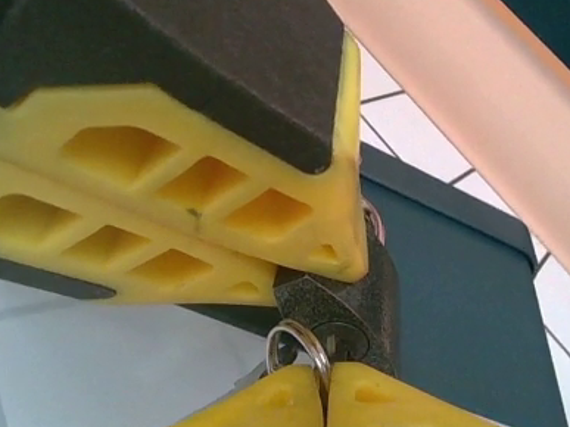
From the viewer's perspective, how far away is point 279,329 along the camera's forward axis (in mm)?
97

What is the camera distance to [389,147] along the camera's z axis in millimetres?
469

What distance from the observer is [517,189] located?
0.541 metres

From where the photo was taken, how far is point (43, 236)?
0.078 metres

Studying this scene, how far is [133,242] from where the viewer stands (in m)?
0.084

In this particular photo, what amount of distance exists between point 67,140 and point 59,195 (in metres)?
0.011

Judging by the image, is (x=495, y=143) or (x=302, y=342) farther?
(x=495, y=143)

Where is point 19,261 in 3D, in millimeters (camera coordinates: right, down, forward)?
(-36, 6, 80)

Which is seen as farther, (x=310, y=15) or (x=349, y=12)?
(x=349, y=12)

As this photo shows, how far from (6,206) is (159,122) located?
0.090 feet

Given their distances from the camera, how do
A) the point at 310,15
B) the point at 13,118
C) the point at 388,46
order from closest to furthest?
1. the point at 13,118
2. the point at 310,15
3. the point at 388,46

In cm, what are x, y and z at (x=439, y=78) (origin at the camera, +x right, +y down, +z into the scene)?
(15.3, -13.3, 56.4)

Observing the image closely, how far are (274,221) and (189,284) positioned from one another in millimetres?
20

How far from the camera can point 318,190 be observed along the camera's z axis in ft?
0.248

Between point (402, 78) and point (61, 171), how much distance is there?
1.795 ft

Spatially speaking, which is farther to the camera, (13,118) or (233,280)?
(233,280)

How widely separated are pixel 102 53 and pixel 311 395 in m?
0.052

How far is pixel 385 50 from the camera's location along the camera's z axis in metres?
0.586

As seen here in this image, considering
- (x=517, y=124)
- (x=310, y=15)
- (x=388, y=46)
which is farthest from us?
(x=388, y=46)

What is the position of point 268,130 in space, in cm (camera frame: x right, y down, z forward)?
(-0.2, -0.9, 6.5)

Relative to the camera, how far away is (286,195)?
83mm

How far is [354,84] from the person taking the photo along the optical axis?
3.29 inches

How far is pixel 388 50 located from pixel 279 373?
0.544 m
